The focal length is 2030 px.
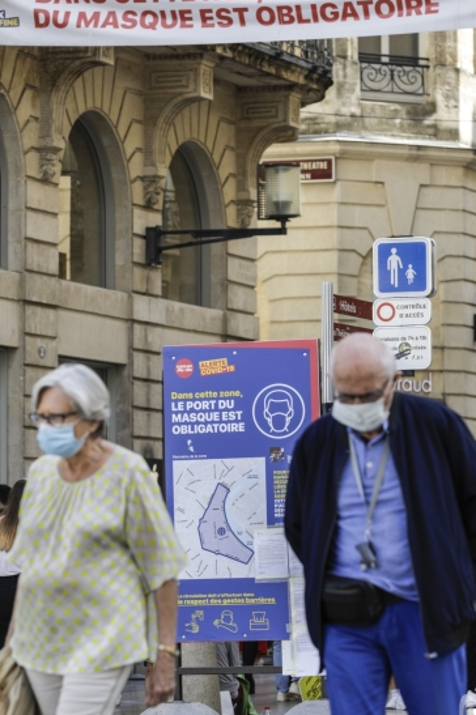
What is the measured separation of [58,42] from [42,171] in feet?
21.4

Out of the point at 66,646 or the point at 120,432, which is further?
the point at 120,432

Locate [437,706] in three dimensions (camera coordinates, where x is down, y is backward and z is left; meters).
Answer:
(1.13, -6.57, -0.65)

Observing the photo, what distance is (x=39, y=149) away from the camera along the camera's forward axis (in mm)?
20660

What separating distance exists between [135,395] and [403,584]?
1586cm

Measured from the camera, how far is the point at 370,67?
3166 cm

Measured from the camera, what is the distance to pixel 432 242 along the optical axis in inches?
583

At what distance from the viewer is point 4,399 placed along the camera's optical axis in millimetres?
20135

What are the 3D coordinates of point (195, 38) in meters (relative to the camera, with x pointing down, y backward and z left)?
(-2.14, -13.62, 0.28)

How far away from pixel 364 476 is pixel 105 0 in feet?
26.4

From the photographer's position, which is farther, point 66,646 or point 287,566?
point 287,566

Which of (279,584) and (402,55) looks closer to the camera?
(279,584)

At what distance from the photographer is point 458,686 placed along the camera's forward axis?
6677mm

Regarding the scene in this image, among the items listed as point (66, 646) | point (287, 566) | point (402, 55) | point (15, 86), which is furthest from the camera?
point (402, 55)

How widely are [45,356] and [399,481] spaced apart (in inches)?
556

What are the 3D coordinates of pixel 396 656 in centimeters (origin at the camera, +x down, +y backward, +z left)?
(98, -663, -52)

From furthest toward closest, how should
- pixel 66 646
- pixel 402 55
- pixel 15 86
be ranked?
1. pixel 402 55
2. pixel 15 86
3. pixel 66 646

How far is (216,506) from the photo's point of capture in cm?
1085

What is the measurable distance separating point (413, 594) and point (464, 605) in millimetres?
181

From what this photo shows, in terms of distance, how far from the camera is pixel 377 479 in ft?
21.8

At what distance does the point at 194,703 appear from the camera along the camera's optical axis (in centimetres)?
1123

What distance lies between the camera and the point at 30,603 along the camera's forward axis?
21.2 feet

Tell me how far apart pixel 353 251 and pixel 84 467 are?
967 inches
